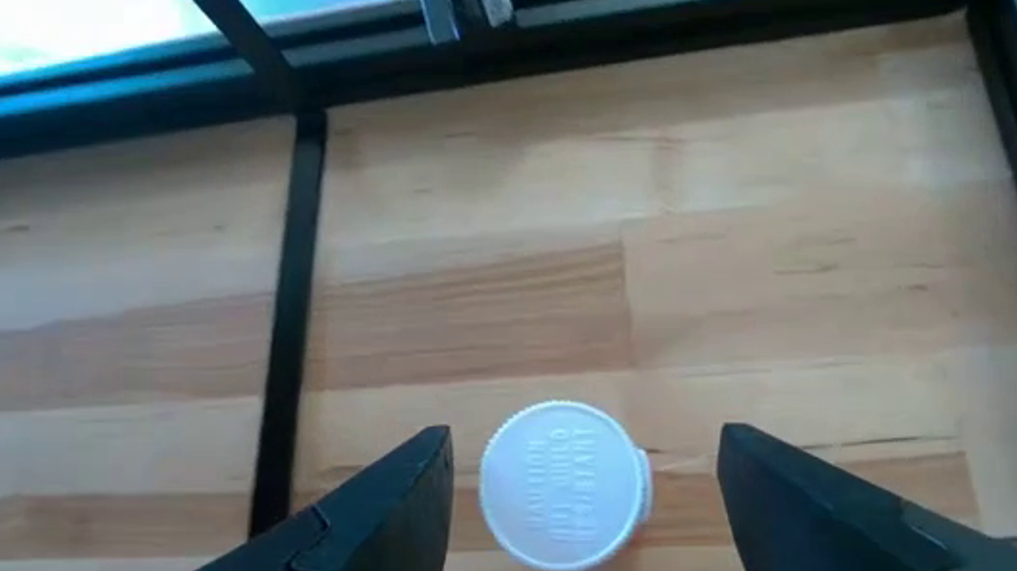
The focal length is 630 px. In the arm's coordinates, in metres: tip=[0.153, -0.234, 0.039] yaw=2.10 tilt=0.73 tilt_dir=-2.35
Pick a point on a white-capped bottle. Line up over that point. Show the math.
White-capped bottle: pixel (566, 483)
Spot straight below the gripper: (598, 449)
Offset right in the picture ~ -0.004 m
Offset up in the picture ~ -0.007 m
Picture right, in the arm's axes = (cos(yaw), sin(yaw)) = (cos(2.10), sin(2.10)) = (-0.505, 0.863)
Picture up, in the arm's axes = (-sin(yaw), cos(yaw)) = (-0.863, -0.505)
Move = offset right * picture right + offset up * picture up = -0.004 * (-0.505, 0.863) + (-0.007) * (-0.863, -0.505) = (0.008, 0.000) m
New position = tip + move = (0.153, -0.234) + (0.008, 0.000) = (0.161, -0.234) m
Length of the move = sqrt(0.008**2 + 0.000**2) = 0.008 m
Lined up before moving (within 0.02 m)? 0.008 < 0.02, so yes
